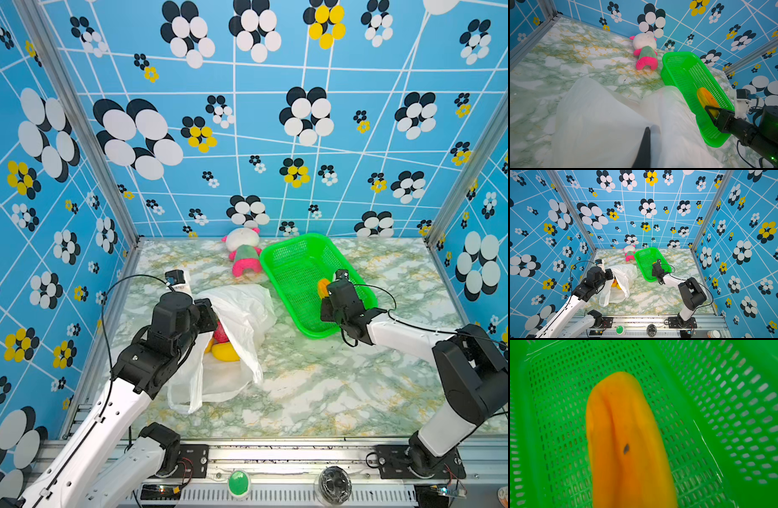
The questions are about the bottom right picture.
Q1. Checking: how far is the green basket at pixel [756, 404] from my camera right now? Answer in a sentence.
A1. From the lens, the green basket at pixel [756, 404] is about 0.113 meters away.

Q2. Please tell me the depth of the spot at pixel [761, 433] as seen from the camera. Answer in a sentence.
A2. The spot at pixel [761, 433] sits 0.118 meters from the camera.

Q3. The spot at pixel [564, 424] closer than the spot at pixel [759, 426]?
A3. No.

